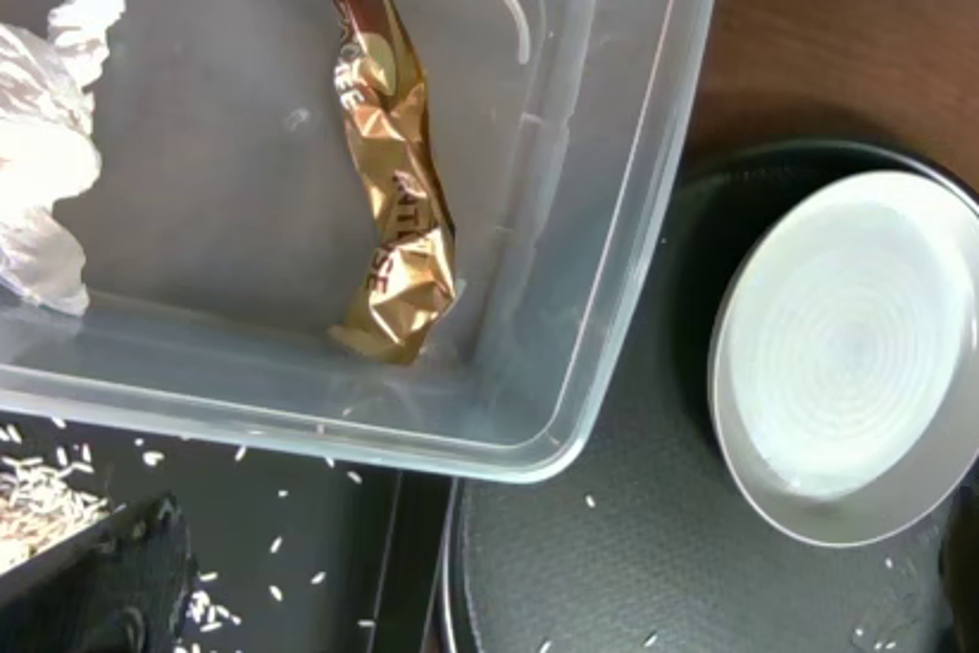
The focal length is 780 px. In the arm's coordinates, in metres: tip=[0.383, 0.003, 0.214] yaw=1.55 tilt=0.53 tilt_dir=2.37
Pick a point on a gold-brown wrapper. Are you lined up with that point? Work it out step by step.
Gold-brown wrapper: pixel (406, 296)
Where the gripper would land: (367, 311)
Offset right in the image ~ 0.013 m
Offset up in the image ~ 0.005 m
Image right, in the arm's axes = (cos(yaw), sin(yaw)) = (cos(1.55), sin(1.55)) = (0.021, 1.000)
Image up, in the arm's axes = (-sin(yaw), cos(yaw)) = (-1.000, 0.021)
Move = offset right * image right + offset up * image up = 0.013 * (0.021, 1.000) + 0.005 * (-1.000, 0.021) = (-0.005, 0.013) m
Target = tip + move = (0.383, 0.003) + (-0.005, 0.013) = (0.378, 0.016) m
Length of the move = sqrt((-0.005)**2 + 0.013**2) = 0.014 m
Lined up (within 0.02 m)? 0.014 < 0.02, so yes
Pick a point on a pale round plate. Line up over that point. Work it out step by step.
Pale round plate: pixel (861, 353)
Where the gripper would land: (367, 311)
Offset right in the image ~ 0.251 m
Offset up in the image ~ -0.038 m
Image right, in the arm's axes = (cos(yaw), sin(yaw)) = (cos(1.55), sin(1.55)) = (0.021, 1.000)
Image up, in the arm's axes = (-sin(yaw), cos(yaw)) = (-1.000, 0.021)
Move = offset right * image right + offset up * image up = 0.251 * (0.021, 1.000) + (-0.038) * (-1.000, 0.021) = (0.043, 0.250) m
Target = tip + move = (0.383, 0.003) + (0.043, 0.250) = (0.426, 0.253) m
Length of the move = sqrt(0.043**2 + 0.250**2) = 0.254 m
Lined up to begin with (within 0.02 m)? 0.254 >= 0.02, so no
